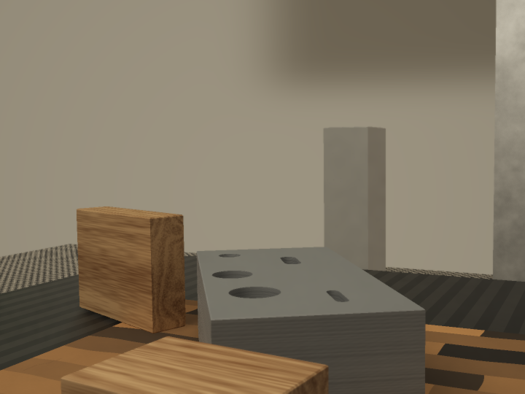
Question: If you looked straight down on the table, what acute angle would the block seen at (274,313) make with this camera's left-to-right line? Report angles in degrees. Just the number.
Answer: 82

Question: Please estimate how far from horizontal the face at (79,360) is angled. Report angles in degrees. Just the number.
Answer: 0

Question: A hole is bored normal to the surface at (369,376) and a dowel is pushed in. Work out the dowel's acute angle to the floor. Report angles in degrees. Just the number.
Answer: 0

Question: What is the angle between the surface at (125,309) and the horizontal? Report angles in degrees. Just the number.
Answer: 90

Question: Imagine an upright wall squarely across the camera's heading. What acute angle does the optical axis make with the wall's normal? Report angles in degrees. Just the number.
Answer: 4

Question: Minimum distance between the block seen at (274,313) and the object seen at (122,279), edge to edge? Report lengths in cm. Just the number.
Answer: 2.3

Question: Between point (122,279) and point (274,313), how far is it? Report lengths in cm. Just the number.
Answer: 21.7

